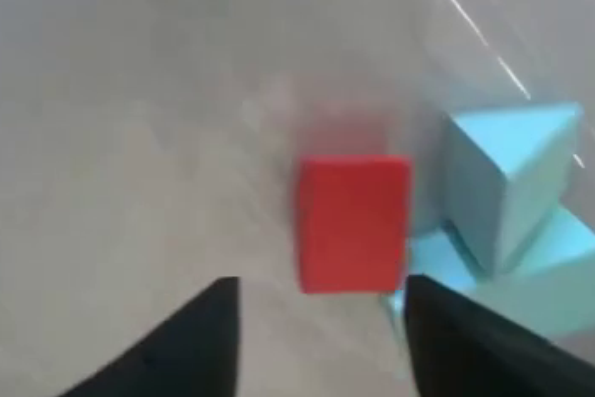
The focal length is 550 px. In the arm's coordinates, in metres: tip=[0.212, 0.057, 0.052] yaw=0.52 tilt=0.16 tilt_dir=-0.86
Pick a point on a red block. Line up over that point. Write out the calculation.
Red block: pixel (351, 224)
Spot straight below the gripper: (318, 204)
Offset right in the image ≈ 0.010 m
Offset up in the image ≈ -0.005 m
Image right, in the arm's axes = (cos(yaw), sin(yaw)) = (cos(0.52), sin(0.52)) = (0.868, 0.497)
Image up, in the arm's axes = (-sin(yaw), cos(yaw)) = (-0.497, 0.868)
Move = offset right × image right + offset up × image up = 0.010 × (0.868, 0.497) + (-0.005) × (-0.497, 0.868) = (0.011, 0.001) m
New position = tip + move = (0.212, 0.057) + (0.011, 0.001) = (0.223, 0.058) m
Length of the move = √(0.011² + 0.001²) = 0.011 m
Lined up to begin with (within 0.02 m)? 0.011 < 0.02, so yes
